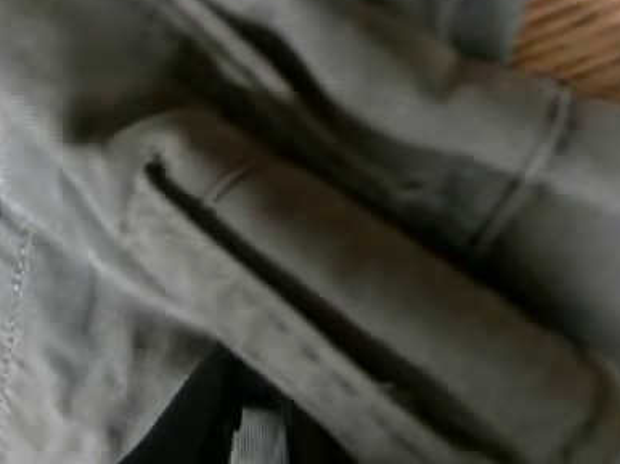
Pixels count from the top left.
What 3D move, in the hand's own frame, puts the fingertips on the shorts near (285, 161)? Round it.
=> 0 centimetres right, 3 centimetres up, 2 centimetres forward
